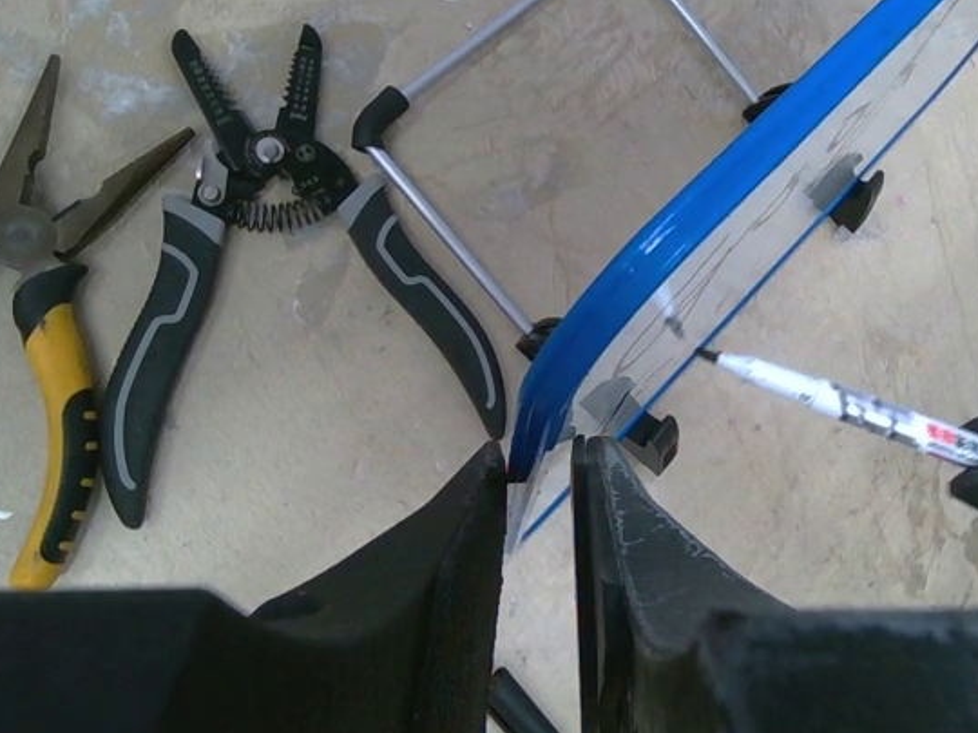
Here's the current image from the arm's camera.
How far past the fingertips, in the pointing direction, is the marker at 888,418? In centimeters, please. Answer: about 4.3 centimeters
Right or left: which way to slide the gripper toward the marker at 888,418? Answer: right
